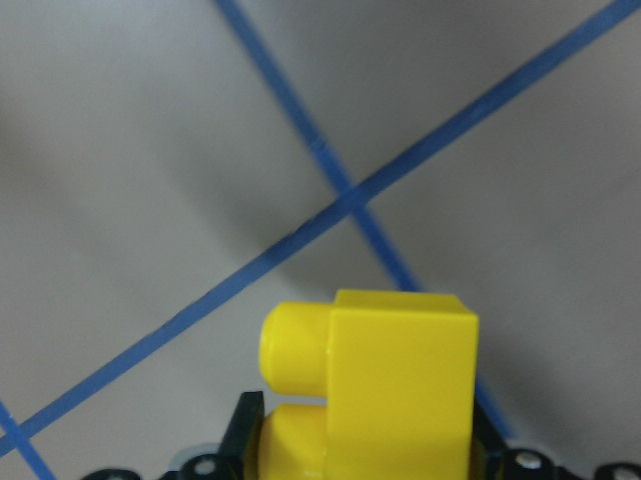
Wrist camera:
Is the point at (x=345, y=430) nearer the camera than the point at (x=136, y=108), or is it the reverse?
The point at (x=345, y=430).
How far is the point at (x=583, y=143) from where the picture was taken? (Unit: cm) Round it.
22 centimetres.
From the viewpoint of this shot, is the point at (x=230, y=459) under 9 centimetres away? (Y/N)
N.
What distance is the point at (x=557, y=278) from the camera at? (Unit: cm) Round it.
23 centimetres.
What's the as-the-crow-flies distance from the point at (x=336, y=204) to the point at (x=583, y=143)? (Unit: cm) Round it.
12 centimetres.
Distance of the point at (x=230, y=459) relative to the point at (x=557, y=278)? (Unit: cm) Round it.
18 centimetres.
